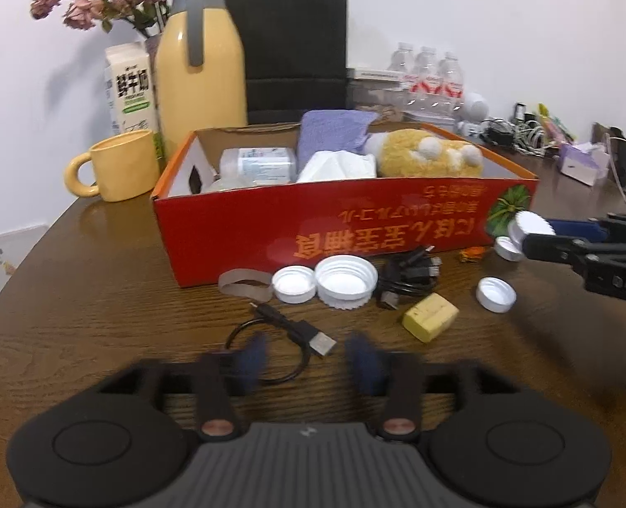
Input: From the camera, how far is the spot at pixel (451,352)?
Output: 16.5 cm
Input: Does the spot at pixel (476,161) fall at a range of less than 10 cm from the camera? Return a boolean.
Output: False
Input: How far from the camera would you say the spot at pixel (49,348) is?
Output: 15.1 cm
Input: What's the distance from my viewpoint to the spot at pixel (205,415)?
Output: 6.2 cm
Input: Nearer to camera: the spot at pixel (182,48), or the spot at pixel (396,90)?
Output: The spot at pixel (182,48)
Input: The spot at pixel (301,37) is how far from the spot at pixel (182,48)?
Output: 23.9 cm
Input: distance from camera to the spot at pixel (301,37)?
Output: 46.2 cm
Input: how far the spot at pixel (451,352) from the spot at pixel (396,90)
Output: 51.3 cm
